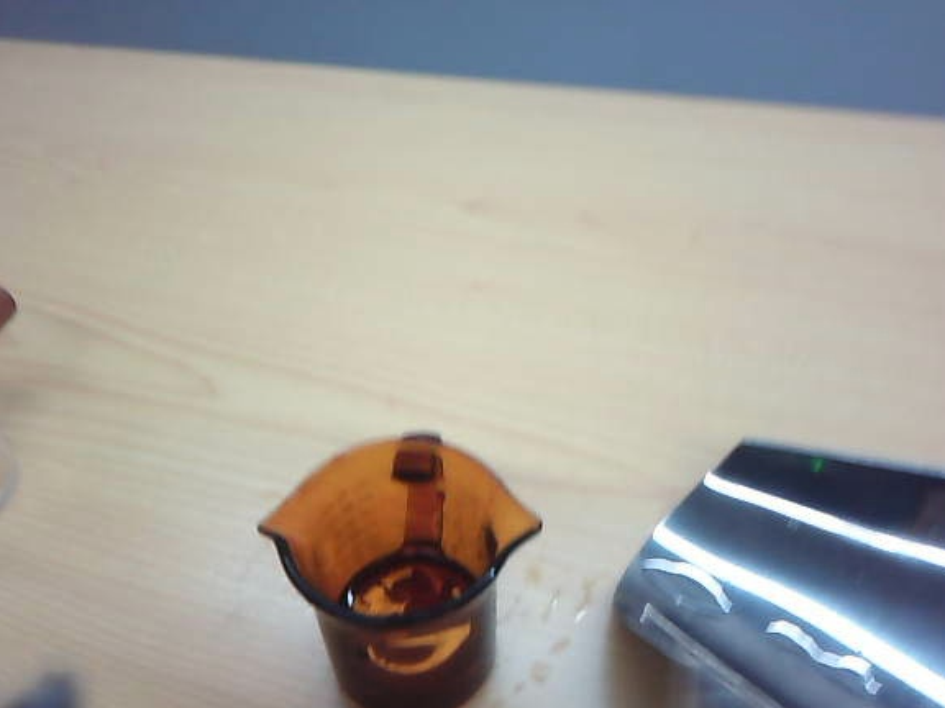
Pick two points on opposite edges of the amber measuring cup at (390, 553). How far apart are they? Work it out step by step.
Actual size ≈ 7.3 cm
Edge pixels: (312, 475), (493, 656)
Size in the image = √((493 − 312)² + (656 − 475)²) = 256 px
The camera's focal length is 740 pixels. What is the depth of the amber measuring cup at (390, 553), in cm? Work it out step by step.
Distance from the camera = focal length × actual size / size in the image = 740 × 7.3 / 256 = 21.1 cm
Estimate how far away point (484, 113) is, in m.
0.54
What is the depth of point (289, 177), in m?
0.47
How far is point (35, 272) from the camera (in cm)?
39.8
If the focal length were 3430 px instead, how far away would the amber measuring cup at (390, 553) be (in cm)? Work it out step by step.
Distance from the camera = focal length × actual size / size in the image = 3430 × 7.3 / 256 = 97.8 cm
